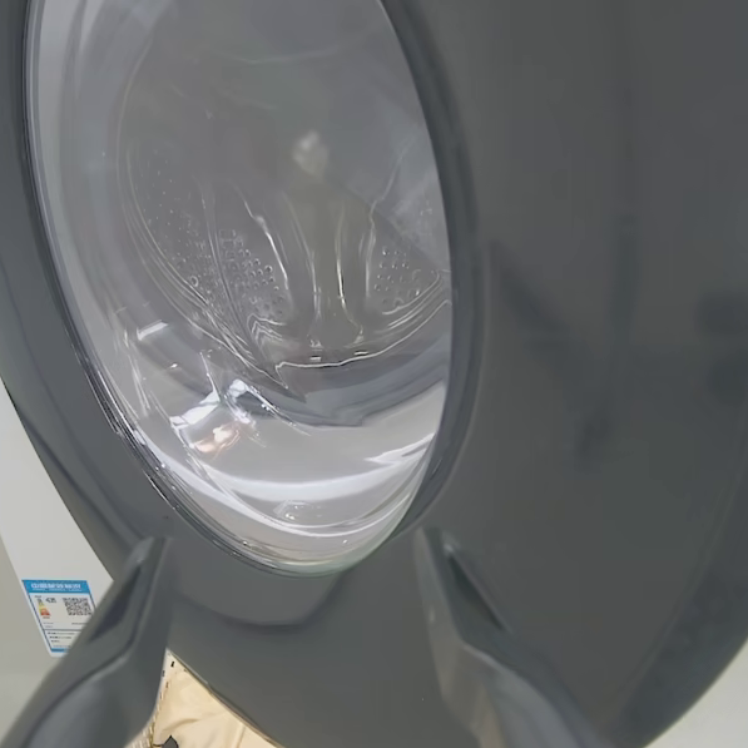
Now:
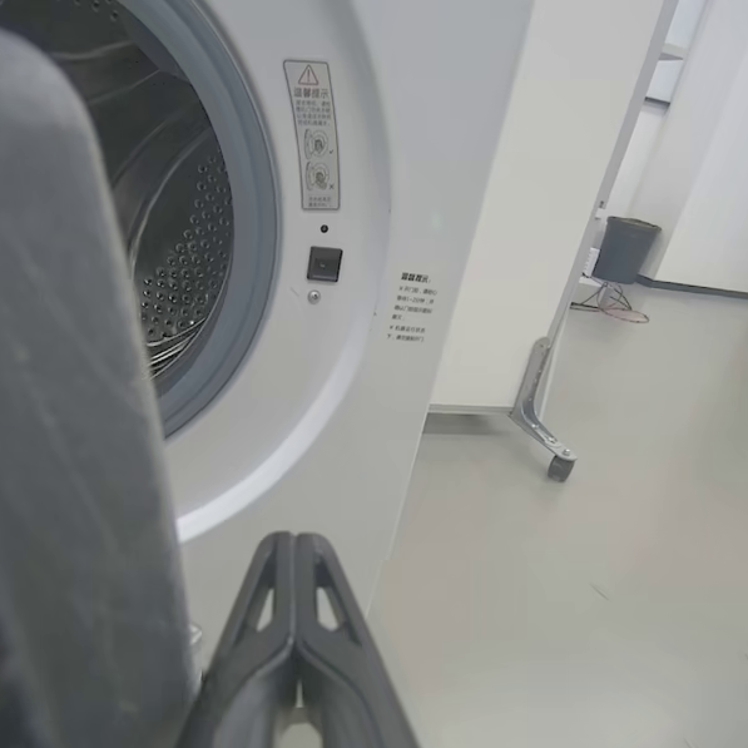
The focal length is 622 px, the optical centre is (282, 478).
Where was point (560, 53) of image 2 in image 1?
out of view
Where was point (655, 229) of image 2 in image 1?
out of view
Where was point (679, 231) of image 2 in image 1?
out of view
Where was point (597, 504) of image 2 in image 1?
out of view
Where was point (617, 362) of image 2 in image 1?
out of view
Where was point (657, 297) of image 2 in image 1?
out of view
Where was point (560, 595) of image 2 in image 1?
out of view
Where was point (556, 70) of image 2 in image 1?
out of view
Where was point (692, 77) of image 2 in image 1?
out of view
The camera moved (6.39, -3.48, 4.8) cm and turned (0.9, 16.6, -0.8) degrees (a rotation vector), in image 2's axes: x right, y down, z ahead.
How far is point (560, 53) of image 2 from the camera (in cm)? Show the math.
Match in image 1: out of view, so can't triangulate
Depth ≈ 92.9 cm
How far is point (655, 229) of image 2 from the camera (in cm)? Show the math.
Match in image 1: out of view, so can't triangulate
Depth ≈ 297.1 cm
